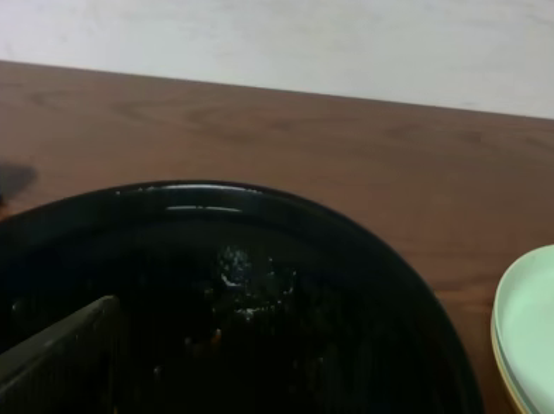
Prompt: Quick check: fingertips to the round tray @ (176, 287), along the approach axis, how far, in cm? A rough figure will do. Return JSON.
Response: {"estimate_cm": 17}

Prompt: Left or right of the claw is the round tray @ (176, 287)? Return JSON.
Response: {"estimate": "left"}

